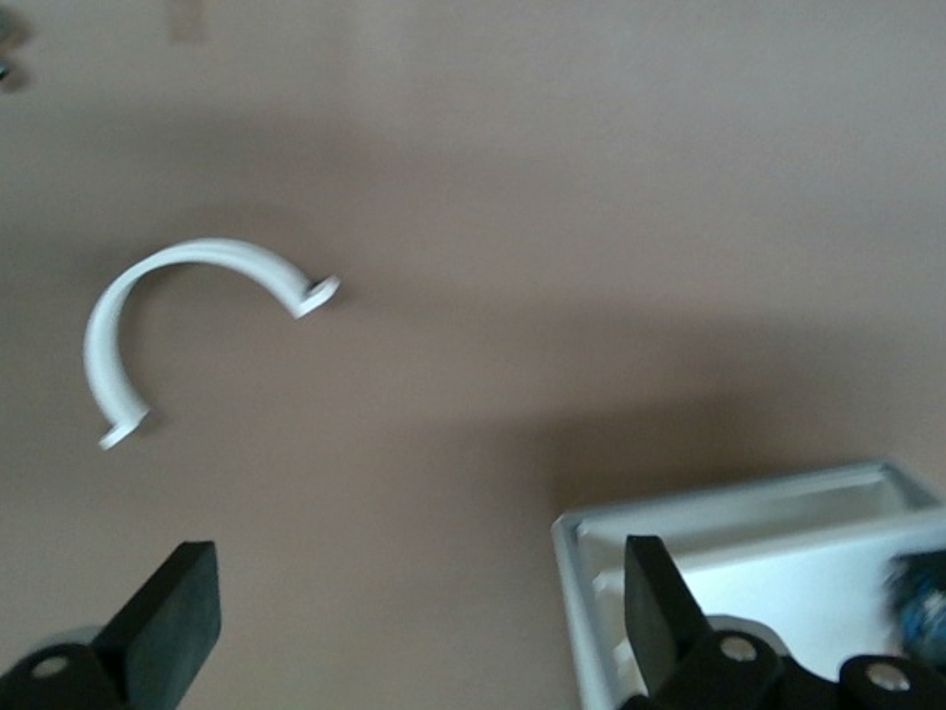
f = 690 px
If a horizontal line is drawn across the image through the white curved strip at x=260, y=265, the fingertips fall below it.
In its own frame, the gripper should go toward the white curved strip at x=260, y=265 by 13.0 cm to the left and 5.4 cm up.
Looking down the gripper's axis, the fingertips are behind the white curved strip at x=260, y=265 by 30.2 cm.
